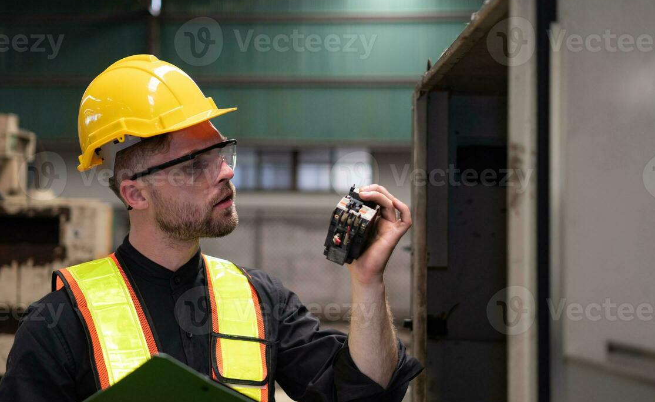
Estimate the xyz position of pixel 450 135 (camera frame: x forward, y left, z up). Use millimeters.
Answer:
(2499, -463, 249)

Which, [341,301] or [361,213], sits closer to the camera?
[361,213]

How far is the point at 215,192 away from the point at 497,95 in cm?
125

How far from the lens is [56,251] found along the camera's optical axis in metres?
3.67

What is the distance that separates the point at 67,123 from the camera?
9109 millimetres

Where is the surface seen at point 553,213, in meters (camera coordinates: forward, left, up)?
(1.25, -0.42, -0.02)

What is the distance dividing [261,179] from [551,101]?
26.5 feet

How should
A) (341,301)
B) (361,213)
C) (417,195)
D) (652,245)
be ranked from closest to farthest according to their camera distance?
(652,245) < (361,213) < (417,195) < (341,301)

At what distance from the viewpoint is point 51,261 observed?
3659mm

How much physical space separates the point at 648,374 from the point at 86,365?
1.25 metres

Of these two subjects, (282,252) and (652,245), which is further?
(282,252)

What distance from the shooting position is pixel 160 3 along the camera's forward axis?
9199 mm

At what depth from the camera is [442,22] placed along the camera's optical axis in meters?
9.32

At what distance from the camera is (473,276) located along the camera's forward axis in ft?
8.30

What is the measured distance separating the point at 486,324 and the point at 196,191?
4.33ft

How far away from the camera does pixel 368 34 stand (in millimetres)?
9254

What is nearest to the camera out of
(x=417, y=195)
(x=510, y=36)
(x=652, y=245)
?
(x=652, y=245)

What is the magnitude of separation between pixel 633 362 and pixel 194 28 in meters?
8.84

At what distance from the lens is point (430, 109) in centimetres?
243

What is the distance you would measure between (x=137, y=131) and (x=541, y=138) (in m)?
1.09

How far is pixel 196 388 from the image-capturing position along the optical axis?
1114 millimetres

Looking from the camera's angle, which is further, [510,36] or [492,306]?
[492,306]

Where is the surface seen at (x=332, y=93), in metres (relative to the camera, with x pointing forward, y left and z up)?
(9.18, -0.07, 1.53)
